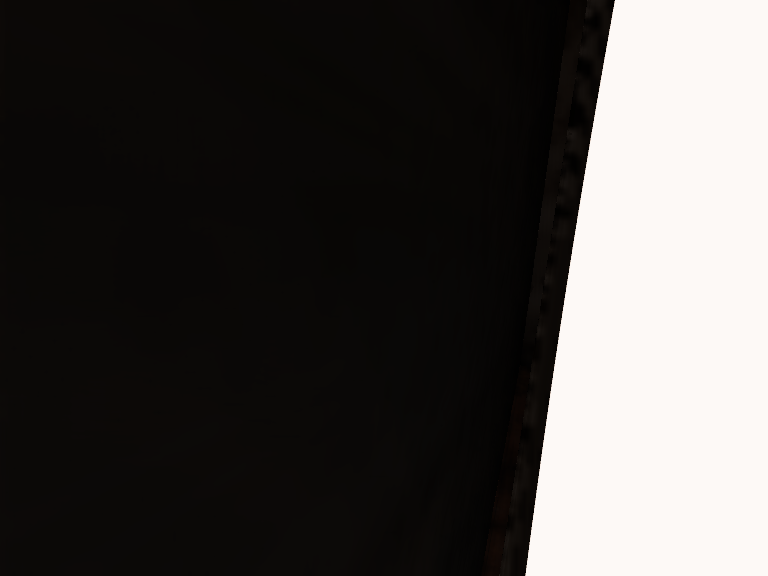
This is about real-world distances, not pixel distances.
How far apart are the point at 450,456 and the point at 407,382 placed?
0.753 feet

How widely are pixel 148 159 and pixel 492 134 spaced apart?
1.192ft

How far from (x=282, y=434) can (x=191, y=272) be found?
0.058 m

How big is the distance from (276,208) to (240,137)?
19 mm

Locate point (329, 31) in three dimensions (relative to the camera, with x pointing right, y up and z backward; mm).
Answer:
(-14, 64, -115)

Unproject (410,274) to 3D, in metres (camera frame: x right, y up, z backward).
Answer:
(0.012, 0.006, -0.215)

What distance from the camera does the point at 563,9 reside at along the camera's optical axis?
1304mm

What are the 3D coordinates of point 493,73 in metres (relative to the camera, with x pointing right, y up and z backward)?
(0.084, 0.165, -0.351)

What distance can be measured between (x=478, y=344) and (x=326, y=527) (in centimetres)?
38.0

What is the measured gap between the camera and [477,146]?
33.2cm

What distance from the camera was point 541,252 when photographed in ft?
7.247

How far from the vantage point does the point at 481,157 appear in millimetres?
355

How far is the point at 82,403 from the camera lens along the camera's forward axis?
6.5cm

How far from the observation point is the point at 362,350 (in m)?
0.169

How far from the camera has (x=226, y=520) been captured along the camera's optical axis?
4.06 inches

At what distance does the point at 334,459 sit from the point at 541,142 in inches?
48.26

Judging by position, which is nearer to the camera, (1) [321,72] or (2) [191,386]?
(2) [191,386]

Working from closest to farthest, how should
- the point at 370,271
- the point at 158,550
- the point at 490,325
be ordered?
the point at 158,550 → the point at 370,271 → the point at 490,325

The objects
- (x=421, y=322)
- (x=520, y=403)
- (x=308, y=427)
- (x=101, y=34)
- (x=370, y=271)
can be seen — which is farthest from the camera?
(x=520, y=403)

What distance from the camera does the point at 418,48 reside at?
180mm

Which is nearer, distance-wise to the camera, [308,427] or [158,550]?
[158,550]

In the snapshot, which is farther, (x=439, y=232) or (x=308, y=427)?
(x=439, y=232)

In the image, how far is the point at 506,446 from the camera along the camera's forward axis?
2.071 m
